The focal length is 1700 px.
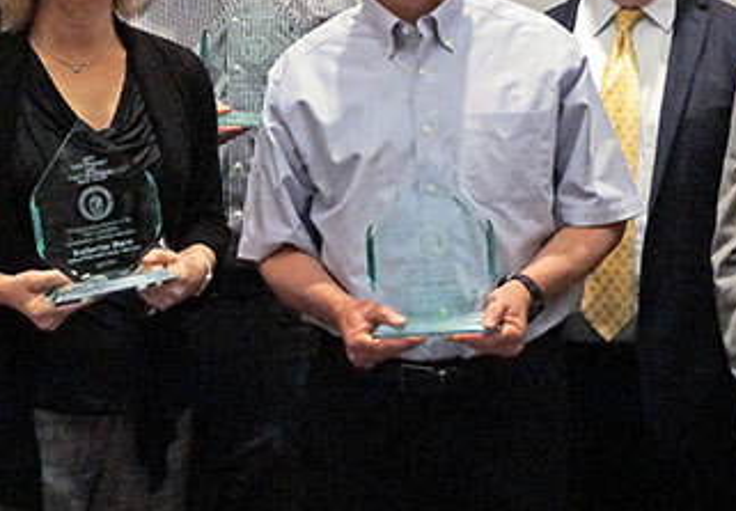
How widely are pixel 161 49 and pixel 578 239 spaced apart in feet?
2.14

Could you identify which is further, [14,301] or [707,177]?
[707,177]

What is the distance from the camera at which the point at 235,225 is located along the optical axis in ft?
8.98

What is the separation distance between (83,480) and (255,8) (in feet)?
2.69

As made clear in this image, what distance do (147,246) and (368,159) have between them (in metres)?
0.33

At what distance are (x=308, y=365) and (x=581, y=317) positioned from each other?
47cm

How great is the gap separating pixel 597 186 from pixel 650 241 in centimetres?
36

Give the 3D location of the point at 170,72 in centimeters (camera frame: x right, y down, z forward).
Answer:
(-28, -26, 241)

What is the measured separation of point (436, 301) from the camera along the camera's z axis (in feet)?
7.47

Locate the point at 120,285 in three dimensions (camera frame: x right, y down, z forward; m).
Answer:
(-0.32, 0.04, 2.20)

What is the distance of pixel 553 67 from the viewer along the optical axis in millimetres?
2398

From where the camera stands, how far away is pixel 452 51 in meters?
2.39

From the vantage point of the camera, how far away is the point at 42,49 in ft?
7.78

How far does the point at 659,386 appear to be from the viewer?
2.71 meters

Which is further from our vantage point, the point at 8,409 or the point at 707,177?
the point at 707,177

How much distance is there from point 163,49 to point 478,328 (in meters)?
0.63

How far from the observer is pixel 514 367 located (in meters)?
2.37

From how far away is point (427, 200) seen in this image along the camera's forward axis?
2280 millimetres

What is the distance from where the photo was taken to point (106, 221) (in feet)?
7.41

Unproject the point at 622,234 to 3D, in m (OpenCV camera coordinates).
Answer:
(0.38, -0.03, 2.55)
